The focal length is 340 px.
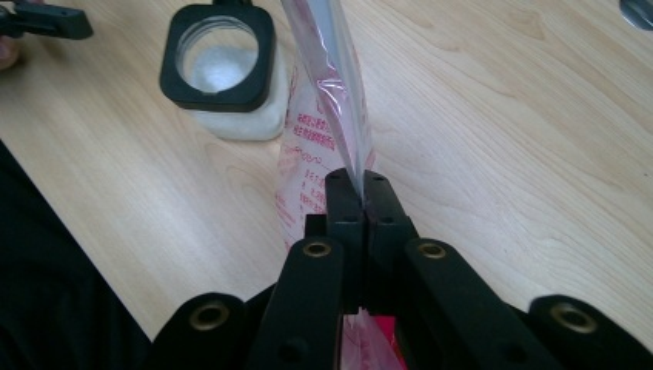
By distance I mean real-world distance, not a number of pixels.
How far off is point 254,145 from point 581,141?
10.98 inches

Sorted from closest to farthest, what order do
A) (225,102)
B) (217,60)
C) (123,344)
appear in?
(225,102)
(217,60)
(123,344)

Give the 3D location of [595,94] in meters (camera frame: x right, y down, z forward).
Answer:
(0.233, -0.078, 0.288)

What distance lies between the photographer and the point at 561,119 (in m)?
0.285

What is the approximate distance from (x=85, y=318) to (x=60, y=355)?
31 millimetres

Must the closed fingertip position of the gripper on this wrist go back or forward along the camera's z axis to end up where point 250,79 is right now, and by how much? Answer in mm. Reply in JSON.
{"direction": "forward", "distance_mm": 104}

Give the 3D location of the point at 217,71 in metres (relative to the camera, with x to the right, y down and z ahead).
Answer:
(-0.079, -0.083, 0.245)

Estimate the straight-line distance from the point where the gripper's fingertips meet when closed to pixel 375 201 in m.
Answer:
0.021

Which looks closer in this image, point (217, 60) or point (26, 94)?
point (217, 60)

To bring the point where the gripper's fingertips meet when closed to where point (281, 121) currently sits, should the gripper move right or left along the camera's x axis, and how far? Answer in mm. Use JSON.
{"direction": "left", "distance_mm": 46}

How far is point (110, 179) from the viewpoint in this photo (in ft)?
0.972

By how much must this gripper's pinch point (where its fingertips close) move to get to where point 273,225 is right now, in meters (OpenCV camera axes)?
(-0.053, 0.028, 0.168)

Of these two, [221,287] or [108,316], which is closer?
[221,287]

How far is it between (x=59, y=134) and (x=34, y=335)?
0.175 meters

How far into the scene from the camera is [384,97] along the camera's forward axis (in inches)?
11.70

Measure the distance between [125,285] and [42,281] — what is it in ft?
0.291

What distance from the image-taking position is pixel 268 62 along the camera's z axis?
21.9 cm

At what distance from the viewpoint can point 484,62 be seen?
0.298 metres

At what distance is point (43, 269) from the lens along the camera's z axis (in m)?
0.301

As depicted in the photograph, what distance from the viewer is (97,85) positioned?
1.034 ft

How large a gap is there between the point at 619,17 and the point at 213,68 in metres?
0.357

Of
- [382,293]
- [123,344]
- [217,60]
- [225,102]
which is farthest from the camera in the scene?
[123,344]

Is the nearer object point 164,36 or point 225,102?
point 225,102

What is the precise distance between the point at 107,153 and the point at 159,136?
50 mm

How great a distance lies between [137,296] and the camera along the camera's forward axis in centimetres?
27.5

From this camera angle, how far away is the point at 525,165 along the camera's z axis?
27.9cm

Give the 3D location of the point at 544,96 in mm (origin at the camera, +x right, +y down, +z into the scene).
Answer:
(191, -77, 290)
